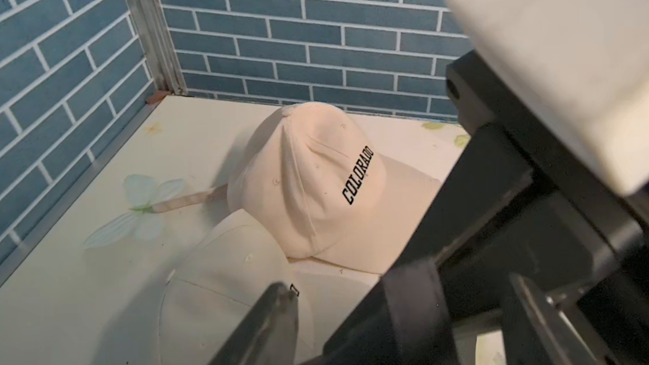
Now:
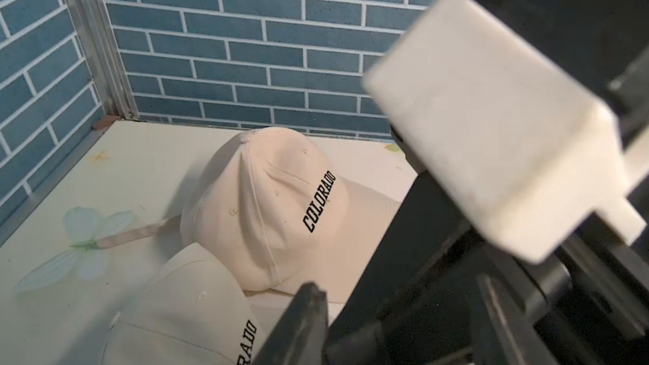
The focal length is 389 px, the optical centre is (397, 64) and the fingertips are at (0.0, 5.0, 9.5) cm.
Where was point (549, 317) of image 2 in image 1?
[612, 278]
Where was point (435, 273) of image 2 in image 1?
[491, 228]
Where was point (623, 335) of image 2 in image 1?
out of view
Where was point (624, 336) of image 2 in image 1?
out of view
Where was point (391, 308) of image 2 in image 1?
[442, 263]
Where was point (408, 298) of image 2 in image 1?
[458, 255]
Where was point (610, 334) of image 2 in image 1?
out of view
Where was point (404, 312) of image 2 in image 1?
[455, 269]
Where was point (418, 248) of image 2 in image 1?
[476, 201]
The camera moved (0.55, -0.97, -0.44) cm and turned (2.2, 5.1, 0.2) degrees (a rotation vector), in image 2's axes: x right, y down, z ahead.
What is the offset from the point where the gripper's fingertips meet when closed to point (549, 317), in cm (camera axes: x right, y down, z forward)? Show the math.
Match in image 1: (612, 278)
Lens distortion: small, but non-square pixels can throw off triangulation
Estimated depth ≈ 10.4 cm
Right of the camera ≈ 4.1 cm
Down from the camera ≈ 6.3 cm
From the fingertips = (right, down, depth) − fingertips = (4.1, 6.3, 10.4) − (0.0, 5.0, 9.5) = (4.1, 1.3, 0.9) cm
Between the fingers? maybe
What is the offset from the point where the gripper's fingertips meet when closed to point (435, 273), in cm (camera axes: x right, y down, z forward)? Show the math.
Match in image 1: (491, 228)
Lens distortion: small, but non-square pixels can throw off triangulation
Estimated depth ≈ 10.7 cm
Right of the camera ≈ 1.0 cm
Down from the camera ≈ 5.4 cm
From the fingertips = (right, down, depth) − fingertips = (1.0, 5.4, 10.7) − (0.0, 5.0, 9.5) = (1.0, 0.4, 1.2) cm
Between the fingers? maybe
